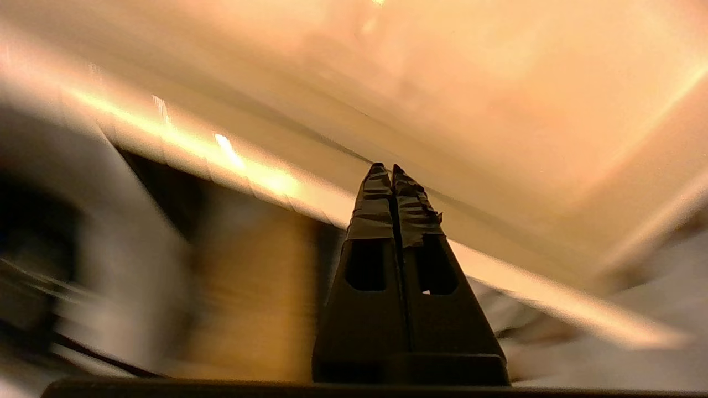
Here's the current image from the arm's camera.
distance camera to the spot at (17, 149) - 0.33 m
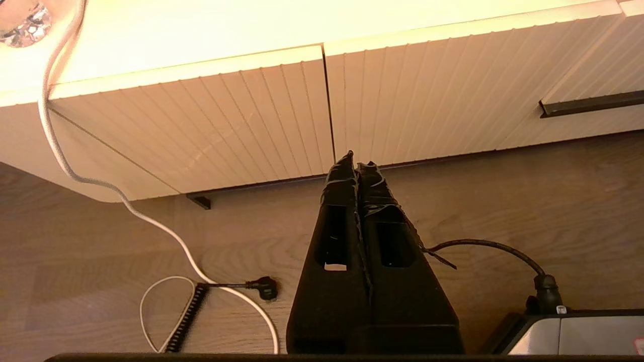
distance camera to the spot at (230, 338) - 0.61 m
